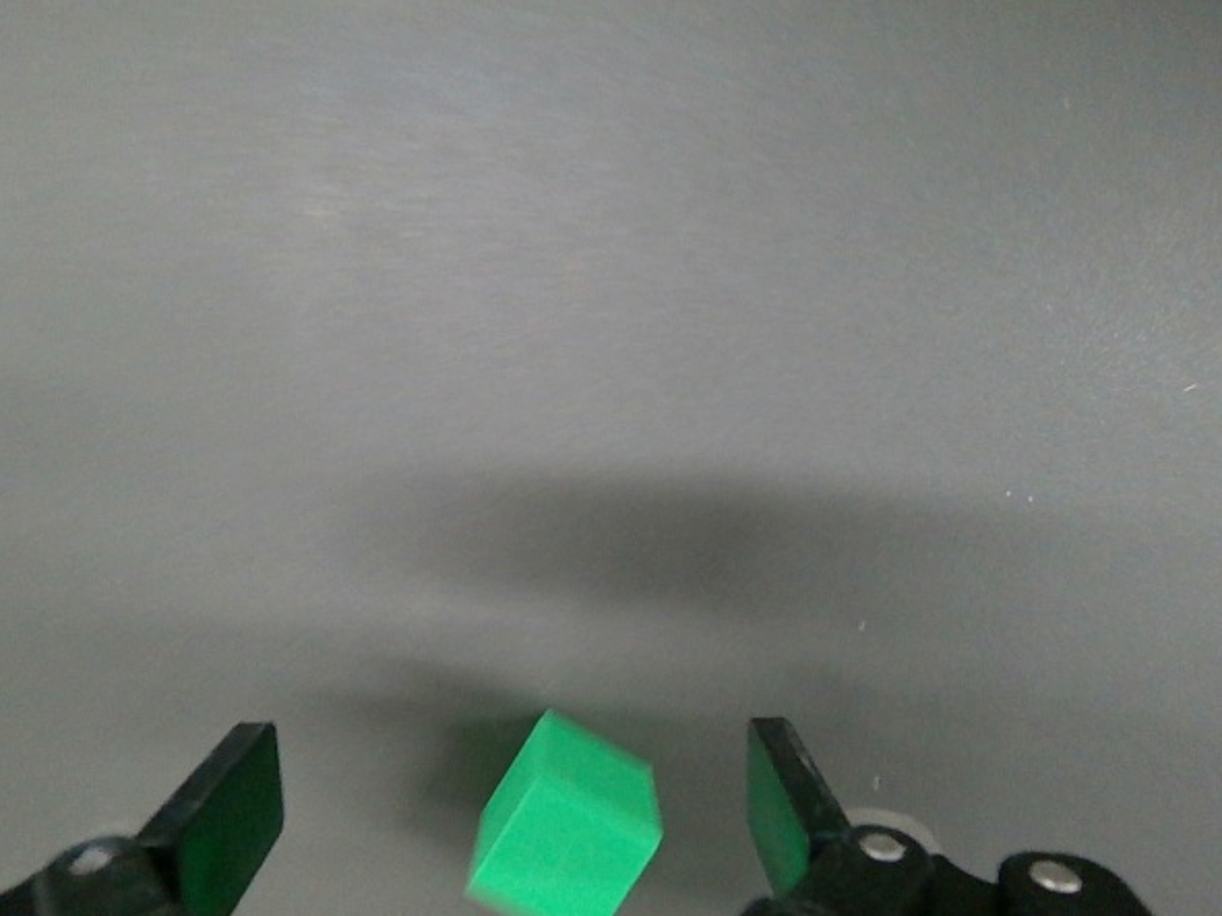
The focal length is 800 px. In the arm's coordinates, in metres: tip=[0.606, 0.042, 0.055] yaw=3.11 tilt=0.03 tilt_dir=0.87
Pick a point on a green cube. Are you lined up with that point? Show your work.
Green cube: at (565, 830)
Where the gripper would land: (534, 668)
Error right in the picture ~ 0.009 m
Error up in the picture ~ -0.027 m
Picture right, in the arm's axes = (cos(yaw), sin(yaw)) = (cos(3.11), sin(3.11)) = (-1.000, 0.032)
Picture up, in the arm's axes = (-sin(yaw), cos(yaw)) = (-0.032, -1.000)
Move = error right * picture right + error up * picture up = 0.009 * (-1.000, 0.032) + (-0.027) * (-0.032, -1.000) = (-0.008, 0.027) m
Goal = tip + move = (0.606, 0.042) + (-0.008, 0.027) = (0.598, 0.069) m
Length of the move = sqrt((-0.008)**2 + 0.027**2) = 0.028 m
Lined up (within 0.02 m)? 0.028 >= 0.02, so no
